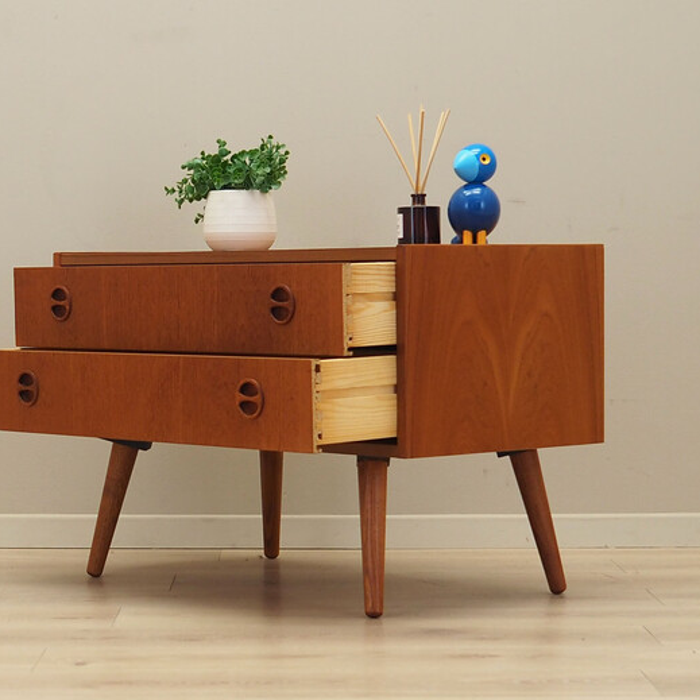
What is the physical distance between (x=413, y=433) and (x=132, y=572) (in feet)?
2.35

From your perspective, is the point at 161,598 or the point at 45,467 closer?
the point at 161,598

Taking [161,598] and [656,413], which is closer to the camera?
[161,598]

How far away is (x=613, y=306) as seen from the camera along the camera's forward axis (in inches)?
109

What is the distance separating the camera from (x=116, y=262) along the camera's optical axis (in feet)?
7.78

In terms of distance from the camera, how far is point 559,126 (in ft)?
9.02

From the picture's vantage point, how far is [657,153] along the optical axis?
2.76 metres

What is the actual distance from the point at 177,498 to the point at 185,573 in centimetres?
28

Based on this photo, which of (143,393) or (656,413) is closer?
(143,393)

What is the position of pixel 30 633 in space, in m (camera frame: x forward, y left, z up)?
(2.06, 0.45, -0.40)

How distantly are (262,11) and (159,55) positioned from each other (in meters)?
0.21

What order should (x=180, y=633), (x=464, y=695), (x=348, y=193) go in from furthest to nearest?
(x=348, y=193)
(x=180, y=633)
(x=464, y=695)

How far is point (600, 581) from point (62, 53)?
1386 millimetres

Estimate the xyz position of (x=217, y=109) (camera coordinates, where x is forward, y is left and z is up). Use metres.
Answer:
(2.74, 0.25, 0.45)

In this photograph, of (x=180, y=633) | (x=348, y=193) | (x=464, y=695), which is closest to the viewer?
(x=464, y=695)

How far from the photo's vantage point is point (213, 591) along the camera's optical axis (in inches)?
92.7

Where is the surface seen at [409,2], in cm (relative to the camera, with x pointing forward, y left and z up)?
(274, -11, 66)

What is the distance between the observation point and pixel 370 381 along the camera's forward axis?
203cm

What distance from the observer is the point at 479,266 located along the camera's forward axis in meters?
2.13

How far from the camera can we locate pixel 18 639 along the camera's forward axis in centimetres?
202

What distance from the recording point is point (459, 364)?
211 centimetres

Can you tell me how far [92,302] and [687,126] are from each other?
1.19 meters

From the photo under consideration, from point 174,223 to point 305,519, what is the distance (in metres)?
0.61
